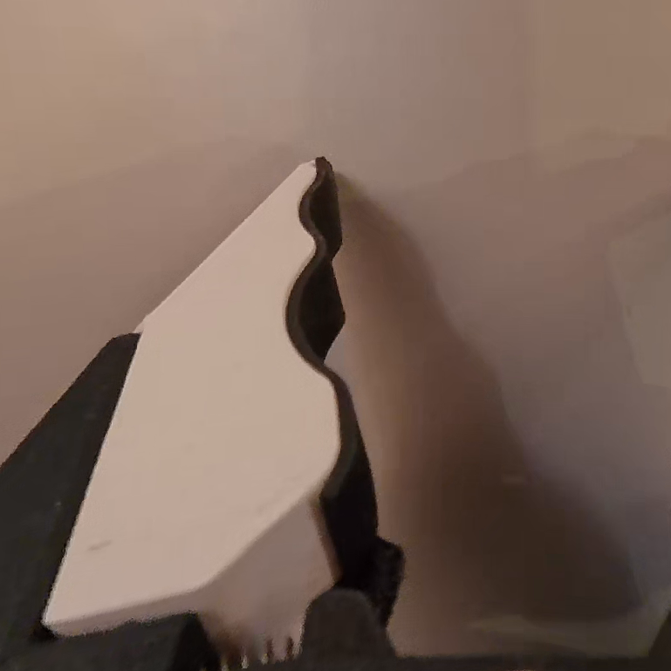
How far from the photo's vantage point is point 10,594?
74 millimetres

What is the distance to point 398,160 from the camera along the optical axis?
14.5cm

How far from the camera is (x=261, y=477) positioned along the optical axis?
78 mm

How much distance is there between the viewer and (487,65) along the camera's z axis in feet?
0.46

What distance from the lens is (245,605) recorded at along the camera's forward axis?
0.07 m

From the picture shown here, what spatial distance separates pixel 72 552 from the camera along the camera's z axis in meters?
0.08
